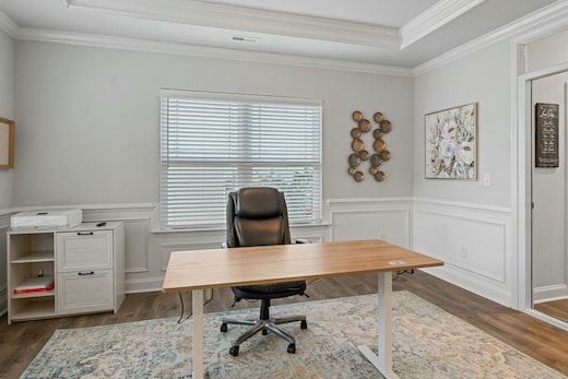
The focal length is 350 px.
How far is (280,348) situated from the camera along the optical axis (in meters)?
2.42

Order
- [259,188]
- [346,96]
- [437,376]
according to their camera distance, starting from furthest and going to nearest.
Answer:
[346,96]
[259,188]
[437,376]

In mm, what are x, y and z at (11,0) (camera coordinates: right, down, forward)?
(-2106, -1465, 2737)

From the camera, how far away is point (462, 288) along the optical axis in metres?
3.66

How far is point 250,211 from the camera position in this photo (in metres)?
2.81

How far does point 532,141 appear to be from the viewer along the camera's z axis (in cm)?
301

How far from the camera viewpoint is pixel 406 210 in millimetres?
4487

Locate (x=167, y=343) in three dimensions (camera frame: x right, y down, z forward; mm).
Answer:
(-826, 1095, 2549)

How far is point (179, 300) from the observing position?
343cm

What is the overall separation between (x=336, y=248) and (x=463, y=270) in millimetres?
2153

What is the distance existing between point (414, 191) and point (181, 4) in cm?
339

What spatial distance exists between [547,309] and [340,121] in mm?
2754

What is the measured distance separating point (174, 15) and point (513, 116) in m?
3.13

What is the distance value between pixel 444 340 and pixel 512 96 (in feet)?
7.20

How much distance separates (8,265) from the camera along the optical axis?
9.43 feet

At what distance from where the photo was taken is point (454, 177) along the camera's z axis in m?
3.75

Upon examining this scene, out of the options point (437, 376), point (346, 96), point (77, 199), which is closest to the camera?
point (437, 376)

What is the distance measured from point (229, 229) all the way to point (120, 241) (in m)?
1.26

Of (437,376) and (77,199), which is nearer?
(437,376)

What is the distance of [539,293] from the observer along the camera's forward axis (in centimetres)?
317

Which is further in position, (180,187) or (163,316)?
(180,187)

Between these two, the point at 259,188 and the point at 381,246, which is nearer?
the point at 381,246

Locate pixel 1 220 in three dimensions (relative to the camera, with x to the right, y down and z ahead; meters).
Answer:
(-2.42, 0.26, 3.09)
